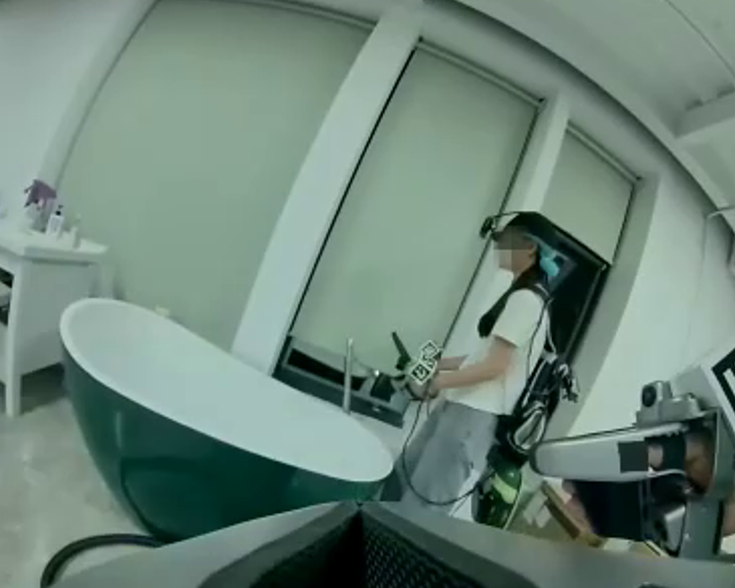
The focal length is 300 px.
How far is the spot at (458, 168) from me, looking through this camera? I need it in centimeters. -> 161 centimeters
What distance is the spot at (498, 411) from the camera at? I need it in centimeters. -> 96 centimeters
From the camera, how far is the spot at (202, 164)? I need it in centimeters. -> 148 centimeters
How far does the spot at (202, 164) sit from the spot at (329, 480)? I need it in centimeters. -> 162 centimeters
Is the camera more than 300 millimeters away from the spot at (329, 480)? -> yes
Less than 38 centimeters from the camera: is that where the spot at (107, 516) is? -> no
